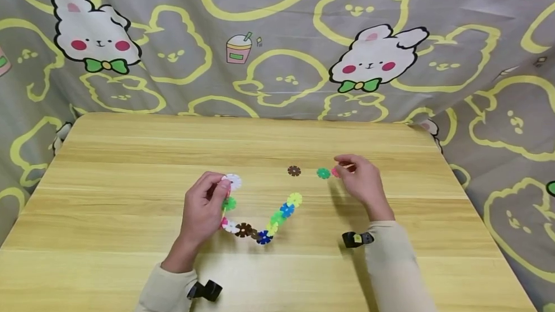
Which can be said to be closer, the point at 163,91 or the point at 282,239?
the point at 282,239

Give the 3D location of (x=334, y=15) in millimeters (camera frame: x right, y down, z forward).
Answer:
(114, -311, 519)

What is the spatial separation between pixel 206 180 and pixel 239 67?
1.077 feet

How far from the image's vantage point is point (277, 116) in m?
0.74

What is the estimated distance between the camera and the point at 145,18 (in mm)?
447

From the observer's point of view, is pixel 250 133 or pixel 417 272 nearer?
pixel 417 272

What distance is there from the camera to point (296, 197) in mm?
484

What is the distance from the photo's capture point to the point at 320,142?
2.388ft

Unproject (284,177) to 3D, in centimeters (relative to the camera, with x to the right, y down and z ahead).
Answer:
(1.5, 5.8, 64.0)

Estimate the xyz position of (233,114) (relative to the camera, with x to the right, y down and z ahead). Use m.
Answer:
(-0.126, -0.133, 0.725)

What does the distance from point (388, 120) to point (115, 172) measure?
0.76m

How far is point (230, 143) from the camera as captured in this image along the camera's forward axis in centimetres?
67.2

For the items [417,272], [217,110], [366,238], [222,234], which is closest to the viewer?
[417,272]

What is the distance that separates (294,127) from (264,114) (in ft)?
0.31

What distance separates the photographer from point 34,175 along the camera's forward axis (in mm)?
537

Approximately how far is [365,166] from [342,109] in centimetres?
27.9

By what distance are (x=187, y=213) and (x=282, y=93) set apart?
1.376 feet

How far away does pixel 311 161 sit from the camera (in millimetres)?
683

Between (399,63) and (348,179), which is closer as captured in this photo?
(348,179)

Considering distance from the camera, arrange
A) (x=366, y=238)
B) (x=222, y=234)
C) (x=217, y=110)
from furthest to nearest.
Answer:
(x=217, y=110), (x=222, y=234), (x=366, y=238)

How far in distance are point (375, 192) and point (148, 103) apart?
59.9 cm

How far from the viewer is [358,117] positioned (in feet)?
2.54

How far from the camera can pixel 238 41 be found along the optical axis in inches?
20.65
